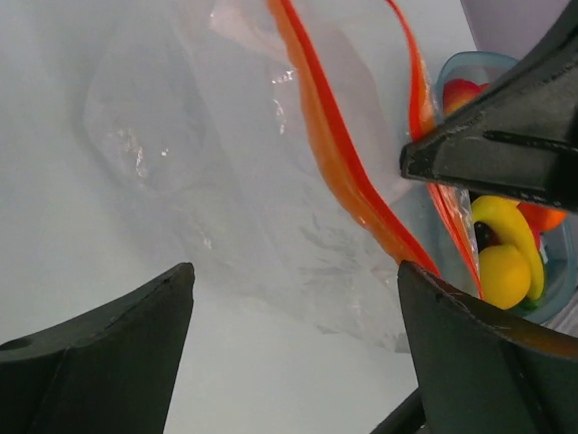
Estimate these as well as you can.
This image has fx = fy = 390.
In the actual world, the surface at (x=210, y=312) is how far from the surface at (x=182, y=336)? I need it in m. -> 0.229 m.
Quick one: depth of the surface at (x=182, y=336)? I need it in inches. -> 5.3 in.
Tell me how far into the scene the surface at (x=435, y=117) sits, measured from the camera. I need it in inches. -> 6.7 in.
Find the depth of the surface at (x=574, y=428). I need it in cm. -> 5.8 cm.
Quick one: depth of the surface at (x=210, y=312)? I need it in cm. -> 35.5 cm.
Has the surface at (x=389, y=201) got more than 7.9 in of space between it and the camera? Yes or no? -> Yes.
